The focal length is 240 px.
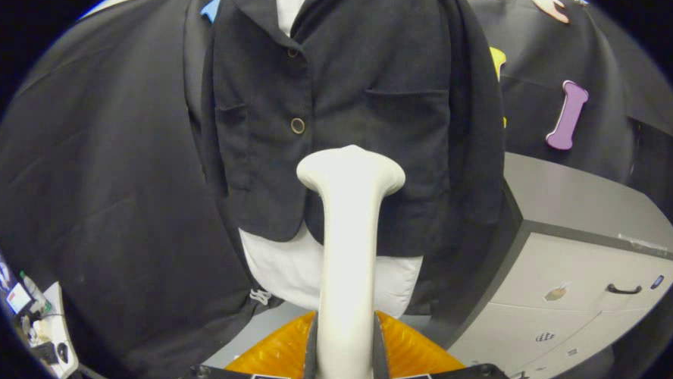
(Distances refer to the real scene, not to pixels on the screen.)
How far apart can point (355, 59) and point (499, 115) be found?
18.3cm

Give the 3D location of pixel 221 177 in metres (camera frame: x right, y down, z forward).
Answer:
(-0.234, -0.033, 0.461)

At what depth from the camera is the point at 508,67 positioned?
0.49 metres

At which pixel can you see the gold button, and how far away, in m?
(298, 125), 0.303 m

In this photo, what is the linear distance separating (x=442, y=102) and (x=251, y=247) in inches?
15.43

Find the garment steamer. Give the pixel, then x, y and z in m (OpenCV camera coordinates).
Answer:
(347, 258), at (0.006, 0.043, 0.130)

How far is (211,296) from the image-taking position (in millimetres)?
1121

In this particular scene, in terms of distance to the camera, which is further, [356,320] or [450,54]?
[450,54]

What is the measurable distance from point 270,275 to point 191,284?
3.084ft

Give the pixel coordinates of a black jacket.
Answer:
[358, 84]

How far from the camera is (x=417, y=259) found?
294 mm

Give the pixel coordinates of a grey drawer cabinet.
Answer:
(577, 274)

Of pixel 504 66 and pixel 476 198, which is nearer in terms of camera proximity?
pixel 476 198

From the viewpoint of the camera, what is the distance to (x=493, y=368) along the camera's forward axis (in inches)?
1.95

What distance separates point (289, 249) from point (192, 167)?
89.1 centimetres

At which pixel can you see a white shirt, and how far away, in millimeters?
(296, 267), 375 millimeters

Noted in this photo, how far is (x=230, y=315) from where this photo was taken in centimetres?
121.4

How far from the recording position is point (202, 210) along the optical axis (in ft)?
3.53

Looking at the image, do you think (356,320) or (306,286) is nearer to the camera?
(356,320)

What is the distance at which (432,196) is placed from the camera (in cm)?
26.5

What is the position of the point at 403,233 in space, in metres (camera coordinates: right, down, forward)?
(0.081, 0.061, 0.283)

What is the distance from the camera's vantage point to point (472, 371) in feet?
0.17
